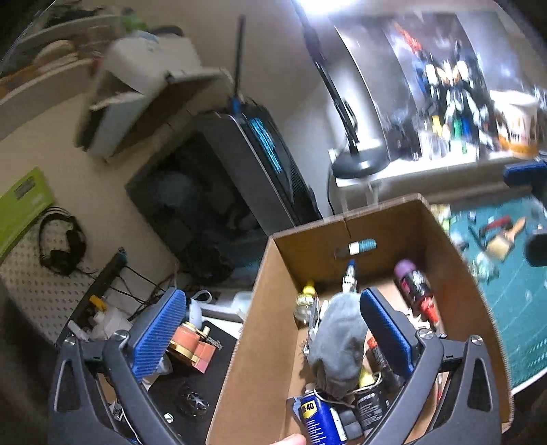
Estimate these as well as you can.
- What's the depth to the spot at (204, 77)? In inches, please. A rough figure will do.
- 16 inches
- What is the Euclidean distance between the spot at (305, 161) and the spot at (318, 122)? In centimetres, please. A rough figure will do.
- 12 centimetres
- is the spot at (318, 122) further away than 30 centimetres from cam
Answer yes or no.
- Yes
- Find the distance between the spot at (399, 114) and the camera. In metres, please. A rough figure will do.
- 0.34 metres
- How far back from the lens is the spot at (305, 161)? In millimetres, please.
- 599 millimetres
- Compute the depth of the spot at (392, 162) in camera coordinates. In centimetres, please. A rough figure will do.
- 42 centimetres
